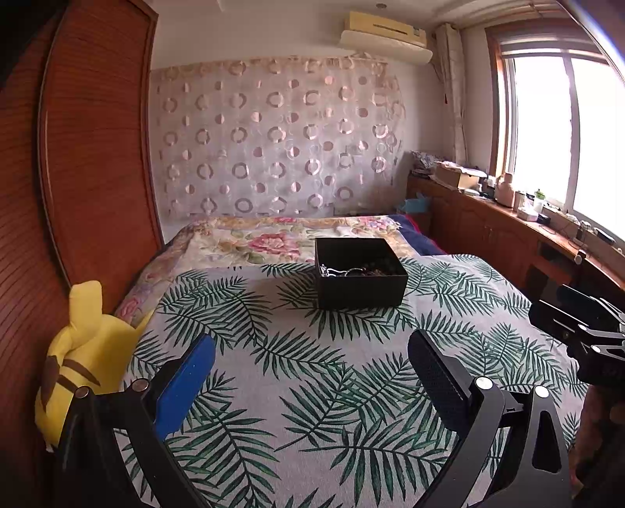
**Question:** Now find how far the black box near (361,291) is from the leaf cloth near (312,371). I need it in cm.
**Answer:** roughly 13 centimetres

**Question:** how about the leaf cloth near (312,371), is it farther than 60 centimetres from the camera
**Answer:** no

**Question:** depth from camera for the black box near (361,291)
I need it in cm.
**Answer:** Roughly 33 centimetres.

**Question:** Relative to the camera, is the surface at (194,100) farther off than the surface at (168,232)?
**Answer:** no

